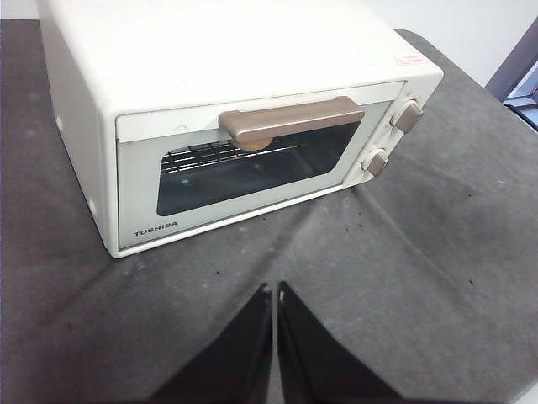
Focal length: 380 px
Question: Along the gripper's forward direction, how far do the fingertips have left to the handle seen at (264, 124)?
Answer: 17.7 centimeters

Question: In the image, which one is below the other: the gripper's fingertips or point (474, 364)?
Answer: point (474, 364)

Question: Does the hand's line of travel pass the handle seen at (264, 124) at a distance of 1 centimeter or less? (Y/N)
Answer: N

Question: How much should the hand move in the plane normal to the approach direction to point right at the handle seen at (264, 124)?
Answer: left 0.8 centimeters / up 2.6 centimeters

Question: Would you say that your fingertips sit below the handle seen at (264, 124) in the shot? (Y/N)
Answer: Y

